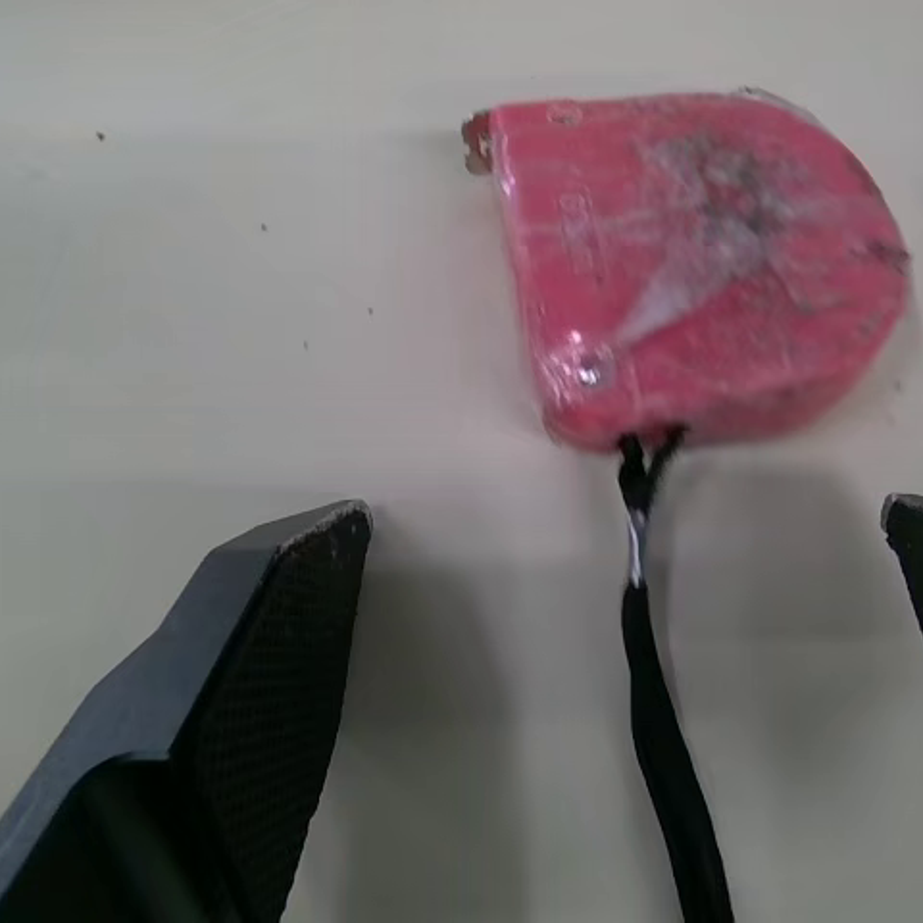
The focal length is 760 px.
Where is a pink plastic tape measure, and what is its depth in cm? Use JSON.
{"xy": [697, 260], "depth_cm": 10.3}
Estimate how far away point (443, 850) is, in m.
0.088
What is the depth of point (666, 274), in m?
0.102
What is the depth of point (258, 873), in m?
0.066
